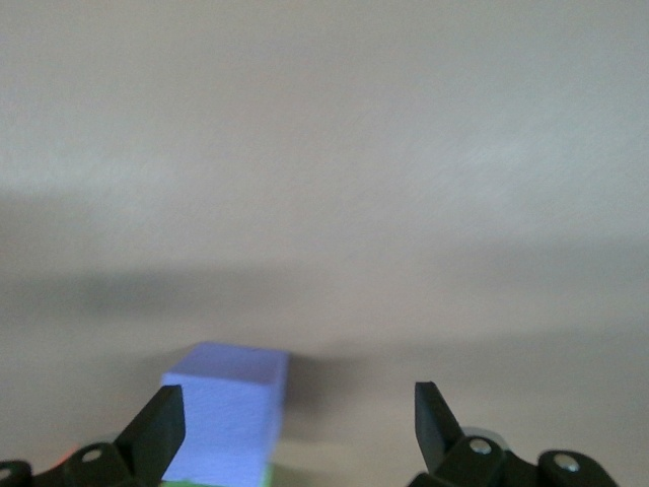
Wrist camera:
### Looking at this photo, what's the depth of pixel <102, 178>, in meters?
0.262 m.

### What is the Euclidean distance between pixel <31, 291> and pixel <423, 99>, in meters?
0.295 m.

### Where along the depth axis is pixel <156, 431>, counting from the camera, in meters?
0.124 m.

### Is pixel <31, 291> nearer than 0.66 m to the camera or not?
Yep.

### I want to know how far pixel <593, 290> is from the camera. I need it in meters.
0.261 m.

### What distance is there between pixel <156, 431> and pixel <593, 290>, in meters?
0.272 m.

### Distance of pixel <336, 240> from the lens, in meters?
0.262 m.

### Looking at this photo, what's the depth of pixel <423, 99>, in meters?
0.256 m.

